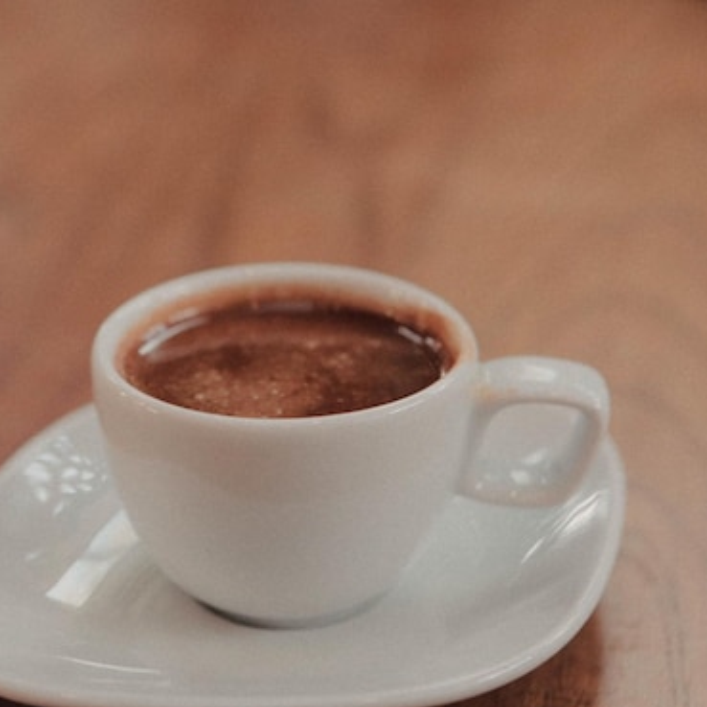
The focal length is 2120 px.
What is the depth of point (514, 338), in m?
0.52
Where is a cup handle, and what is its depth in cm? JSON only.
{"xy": [552, 460], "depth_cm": 41.1}
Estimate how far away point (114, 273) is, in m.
0.56
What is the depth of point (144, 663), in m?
0.37
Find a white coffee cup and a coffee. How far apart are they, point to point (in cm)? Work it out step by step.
White coffee cup: at (322, 470), depth ≈ 37.0 cm
Coffee: at (284, 361), depth ≈ 41.4 cm
Gap across the image ≈ 2.1 cm
Depth gap = 41.4 - 37.0 = 4.4 cm
Total distance = √(gap across the image² + depth gap²) = √(2.1² + 4.4²) = 4.9 cm
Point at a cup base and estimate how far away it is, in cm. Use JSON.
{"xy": [294, 621], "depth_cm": 38.8}
